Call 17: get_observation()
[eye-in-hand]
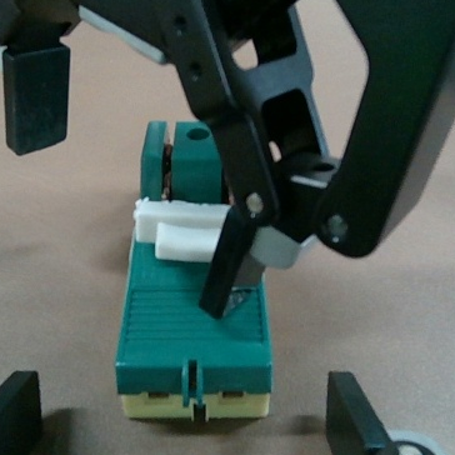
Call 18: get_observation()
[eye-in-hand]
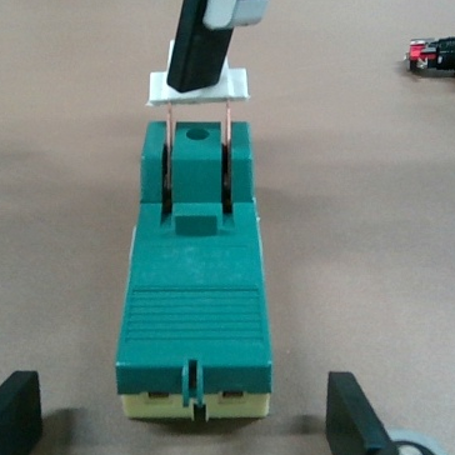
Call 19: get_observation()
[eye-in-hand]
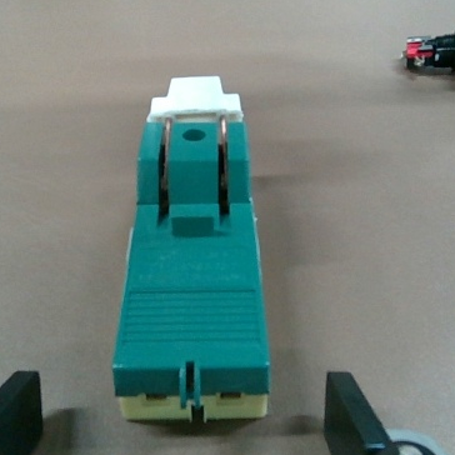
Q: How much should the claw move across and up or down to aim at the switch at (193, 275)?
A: Right: 0.3 cm; up: 4.5 cm.
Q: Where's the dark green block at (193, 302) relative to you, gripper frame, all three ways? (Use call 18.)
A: Right: 0.4 cm; up: 3.9 cm; back: 1.6 cm.
